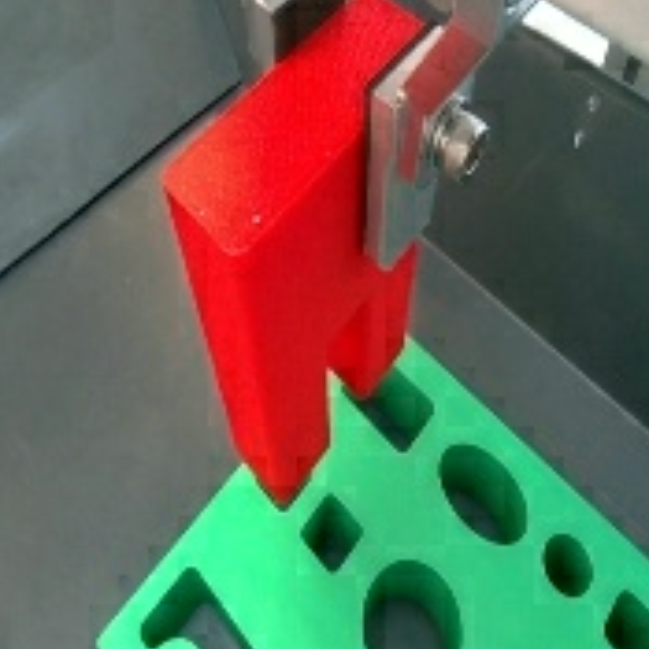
Q1. which is nearer, the surface at (5, 42) or the surface at (220, 12)
A1. The surface at (5, 42), by the look of it.

Q2. I'm trying to figure out if the surface at (331, 176) or the surface at (209, 72) is closer to the camera. Which?
A2. the surface at (331, 176)

Q3. Distance of the surface at (76, 331) from camera < 100 cm?
A3. yes

Q4. what's the real distance the surface at (446, 406) to the surface at (209, 72)
A4. Approximately 35.9 cm.

Q5. The surface at (446, 406) is less than 20 cm from camera, true?
A5. no

Q6. For the log: distance between the surface at (331, 176) and the surface at (387, 328)?
A6. I get 7.1 cm.

Q7. Does the surface at (387, 328) fall at a range of less than 40 cm from the camera?
A7. yes

